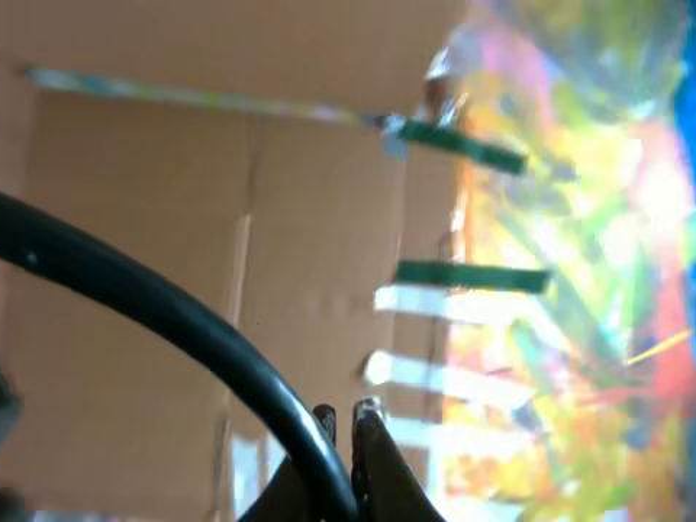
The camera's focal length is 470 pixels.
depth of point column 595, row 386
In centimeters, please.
93.8 cm.
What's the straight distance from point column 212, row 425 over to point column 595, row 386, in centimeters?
76.1 cm.
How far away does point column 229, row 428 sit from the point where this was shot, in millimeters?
903 mm.
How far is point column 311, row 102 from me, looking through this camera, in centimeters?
93.5 cm.
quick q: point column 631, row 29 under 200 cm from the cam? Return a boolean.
True
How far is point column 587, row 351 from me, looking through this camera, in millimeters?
943 mm.
